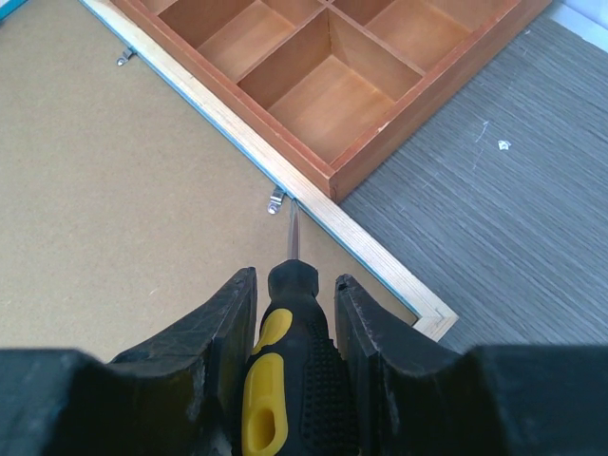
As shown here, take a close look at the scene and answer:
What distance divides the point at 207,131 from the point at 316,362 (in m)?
0.225

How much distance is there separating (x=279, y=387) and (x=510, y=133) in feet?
0.834

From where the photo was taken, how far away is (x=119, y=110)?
306mm

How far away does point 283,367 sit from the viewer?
105mm

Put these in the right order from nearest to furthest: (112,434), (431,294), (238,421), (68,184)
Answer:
(112,434), (238,421), (431,294), (68,184)

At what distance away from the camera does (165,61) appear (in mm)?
304

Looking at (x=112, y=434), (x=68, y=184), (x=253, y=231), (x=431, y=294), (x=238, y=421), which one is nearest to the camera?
(x=112, y=434)

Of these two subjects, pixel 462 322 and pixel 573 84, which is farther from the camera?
pixel 573 84

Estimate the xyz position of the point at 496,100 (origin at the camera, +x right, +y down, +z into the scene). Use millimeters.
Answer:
(135, -90, 289)

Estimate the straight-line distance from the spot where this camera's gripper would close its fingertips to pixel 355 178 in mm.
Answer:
132

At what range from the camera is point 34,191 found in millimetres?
291

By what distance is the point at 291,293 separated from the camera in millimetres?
136

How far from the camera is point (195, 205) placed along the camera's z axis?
27.7 cm

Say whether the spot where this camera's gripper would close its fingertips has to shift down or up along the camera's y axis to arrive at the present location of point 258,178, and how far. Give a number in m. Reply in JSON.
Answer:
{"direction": "up", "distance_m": 0.054}

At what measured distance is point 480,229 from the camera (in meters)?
0.262

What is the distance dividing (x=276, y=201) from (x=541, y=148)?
0.181 metres

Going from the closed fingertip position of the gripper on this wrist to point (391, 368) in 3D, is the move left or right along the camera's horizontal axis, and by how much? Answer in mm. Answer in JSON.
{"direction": "right", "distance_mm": 17}

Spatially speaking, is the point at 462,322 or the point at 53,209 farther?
the point at 53,209

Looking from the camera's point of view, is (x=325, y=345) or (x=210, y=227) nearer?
(x=325, y=345)

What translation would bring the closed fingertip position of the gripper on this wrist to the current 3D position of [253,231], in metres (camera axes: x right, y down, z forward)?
(-0.030, -0.018, 0.119)

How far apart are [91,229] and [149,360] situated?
23.9 cm

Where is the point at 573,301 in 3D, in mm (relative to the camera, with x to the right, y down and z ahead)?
(161, 44, 244)

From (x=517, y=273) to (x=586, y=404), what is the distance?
24.7cm

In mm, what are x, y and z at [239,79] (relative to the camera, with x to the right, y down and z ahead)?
(-40, -93, 259)

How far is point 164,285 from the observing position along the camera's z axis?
0.859 ft

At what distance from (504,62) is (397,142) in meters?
0.108

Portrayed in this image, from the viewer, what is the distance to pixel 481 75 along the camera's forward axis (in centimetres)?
29.5
